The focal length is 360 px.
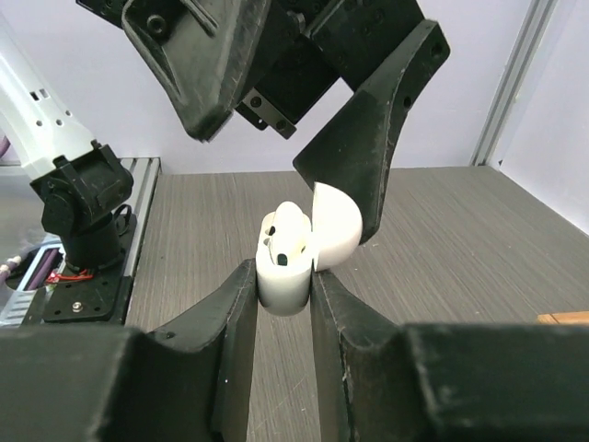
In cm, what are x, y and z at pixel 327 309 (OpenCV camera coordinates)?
(1.0, 2.2, 9.2)

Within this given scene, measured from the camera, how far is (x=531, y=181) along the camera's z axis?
28.52 inches

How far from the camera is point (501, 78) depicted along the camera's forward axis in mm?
738

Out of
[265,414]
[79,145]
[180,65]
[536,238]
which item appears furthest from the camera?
[536,238]

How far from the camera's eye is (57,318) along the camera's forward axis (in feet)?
1.252

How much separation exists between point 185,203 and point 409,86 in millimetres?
478

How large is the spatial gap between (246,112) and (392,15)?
0.086 metres

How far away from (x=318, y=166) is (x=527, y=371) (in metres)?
0.156

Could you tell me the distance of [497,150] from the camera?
805mm

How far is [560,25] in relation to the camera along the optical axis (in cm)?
65.3

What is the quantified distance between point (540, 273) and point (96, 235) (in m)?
0.586

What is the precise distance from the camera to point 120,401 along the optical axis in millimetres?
38

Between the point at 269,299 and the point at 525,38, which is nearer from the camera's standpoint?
the point at 269,299

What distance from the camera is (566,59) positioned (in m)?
0.647

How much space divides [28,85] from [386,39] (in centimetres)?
34.0

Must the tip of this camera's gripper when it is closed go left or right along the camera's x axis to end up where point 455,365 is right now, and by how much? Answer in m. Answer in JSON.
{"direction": "right", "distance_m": 0.017}

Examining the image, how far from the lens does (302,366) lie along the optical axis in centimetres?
36.3

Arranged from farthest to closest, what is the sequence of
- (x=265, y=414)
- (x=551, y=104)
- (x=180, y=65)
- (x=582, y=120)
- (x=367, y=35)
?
(x=551, y=104) > (x=582, y=120) > (x=265, y=414) > (x=367, y=35) > (x=180, y=65)

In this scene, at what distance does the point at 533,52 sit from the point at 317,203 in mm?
792

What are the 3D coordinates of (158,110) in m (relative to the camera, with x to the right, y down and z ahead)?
(-0.241, -0.212, 0.664)

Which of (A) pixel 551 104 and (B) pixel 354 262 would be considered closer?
(B) pixel 354 262

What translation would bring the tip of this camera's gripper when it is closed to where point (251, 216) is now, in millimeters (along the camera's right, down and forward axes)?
(-58, -31, 425)

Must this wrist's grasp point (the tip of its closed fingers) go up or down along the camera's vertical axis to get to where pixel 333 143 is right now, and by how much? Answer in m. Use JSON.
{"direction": "up", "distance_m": 0.059}

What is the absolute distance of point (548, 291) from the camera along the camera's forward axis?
1.554ft

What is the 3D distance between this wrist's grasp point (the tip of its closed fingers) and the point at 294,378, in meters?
0.242

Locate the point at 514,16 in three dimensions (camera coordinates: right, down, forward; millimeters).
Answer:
(423, -392, 671)

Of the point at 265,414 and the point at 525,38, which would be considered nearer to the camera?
the point at 265,414
